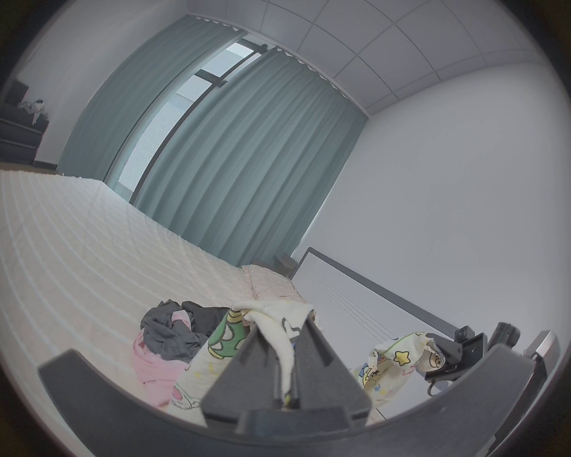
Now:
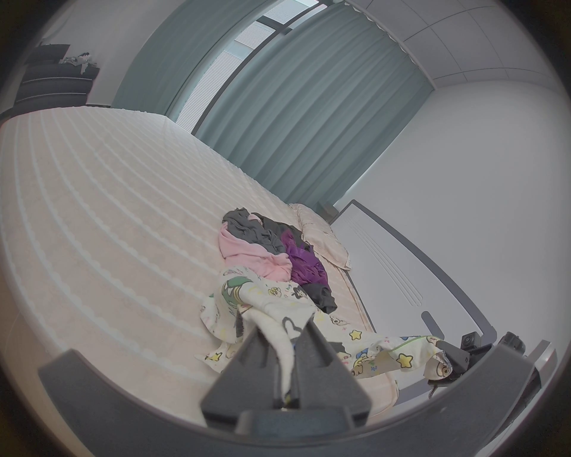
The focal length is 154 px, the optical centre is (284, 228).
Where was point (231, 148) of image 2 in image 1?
[172, 212]
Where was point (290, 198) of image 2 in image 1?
[243, 258]
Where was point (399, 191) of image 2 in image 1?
[354, 230]
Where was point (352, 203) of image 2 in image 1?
[309, 251]
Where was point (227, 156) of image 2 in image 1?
[169, 221]
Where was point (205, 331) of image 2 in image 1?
out of view
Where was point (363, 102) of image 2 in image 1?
[302, 146]
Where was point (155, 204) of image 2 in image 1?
[62, 315]
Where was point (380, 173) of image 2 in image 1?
[331, 213]
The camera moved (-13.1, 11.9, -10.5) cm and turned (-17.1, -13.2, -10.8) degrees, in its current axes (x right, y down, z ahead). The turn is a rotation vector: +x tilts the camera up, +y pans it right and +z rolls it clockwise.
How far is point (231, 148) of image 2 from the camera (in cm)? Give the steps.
In image 1: (172, 212)
Lens distortion: too large to triangulate
Estimated depth ~ 146.0 cm
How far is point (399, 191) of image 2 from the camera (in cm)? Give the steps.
In image 1: (354, 230)
Lens distortion: too large to triangulate
Estimated depth ~ 100.9 cm
